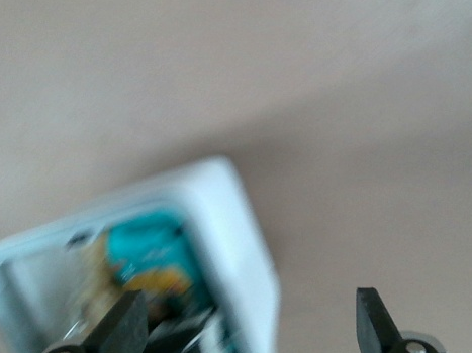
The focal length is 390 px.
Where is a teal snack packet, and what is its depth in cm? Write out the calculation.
Position in the image: (150, 255)
Endpoints: (138, 216), (172, 317)
Span in the image = sqrt((172 - 138)^2 + (317 - 216)^2) = 107 px
Physical span ≈ 6.7 cm
Distance from the camera = focal length * physical span / span in the image = 390 * 6.7 / 107 = 24.4 cm
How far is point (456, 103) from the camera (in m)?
0.306
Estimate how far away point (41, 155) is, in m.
0.342
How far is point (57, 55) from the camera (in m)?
0.323
